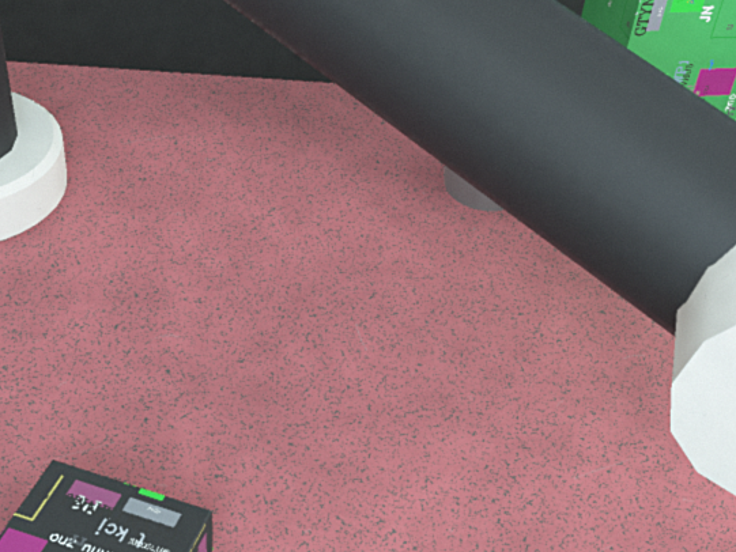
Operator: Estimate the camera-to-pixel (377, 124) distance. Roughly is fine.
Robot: 73 centimeters
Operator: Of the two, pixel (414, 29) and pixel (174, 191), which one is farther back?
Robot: Pixel (174, 191)
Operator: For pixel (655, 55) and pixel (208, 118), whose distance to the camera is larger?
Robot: Pixel (208, 118)
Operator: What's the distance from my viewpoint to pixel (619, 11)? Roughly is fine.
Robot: 58 centimeters
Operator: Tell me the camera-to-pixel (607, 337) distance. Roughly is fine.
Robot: 60 centimeters
